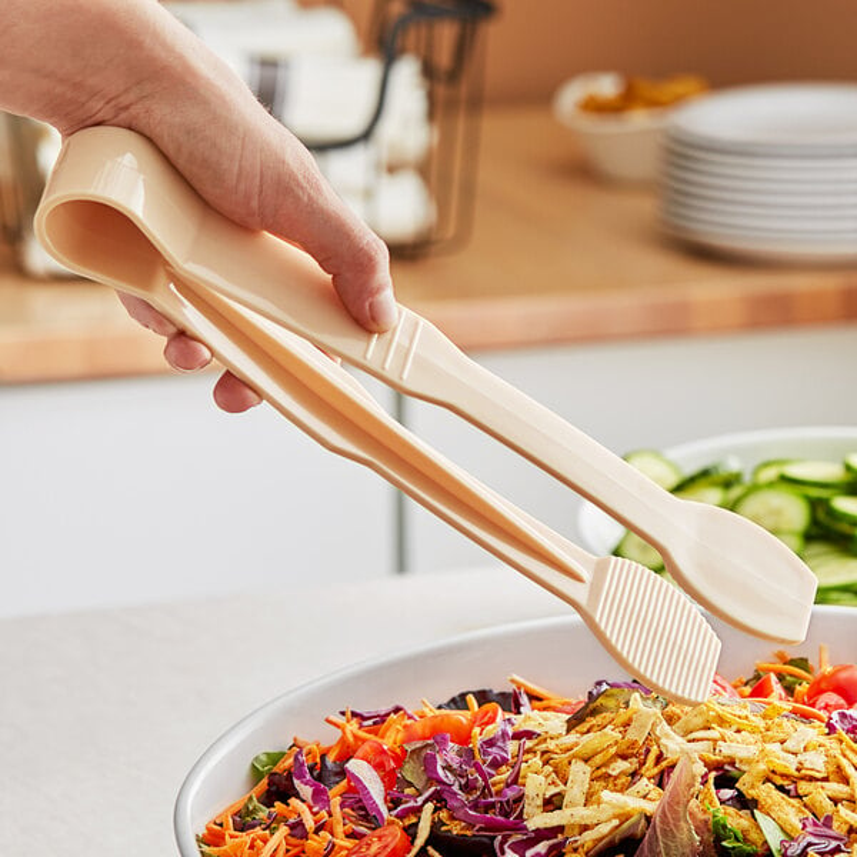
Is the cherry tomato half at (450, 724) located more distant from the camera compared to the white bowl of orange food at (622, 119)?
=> no
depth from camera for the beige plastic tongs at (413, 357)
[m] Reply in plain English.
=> It's about 0.771 m away.
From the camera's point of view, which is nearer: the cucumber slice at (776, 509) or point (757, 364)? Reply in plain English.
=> the cucumber slice at (776, 509)
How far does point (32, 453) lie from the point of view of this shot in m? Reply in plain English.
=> It's 1.602 m away.
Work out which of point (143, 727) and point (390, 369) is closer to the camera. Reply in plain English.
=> Point (390, 369) is closer.
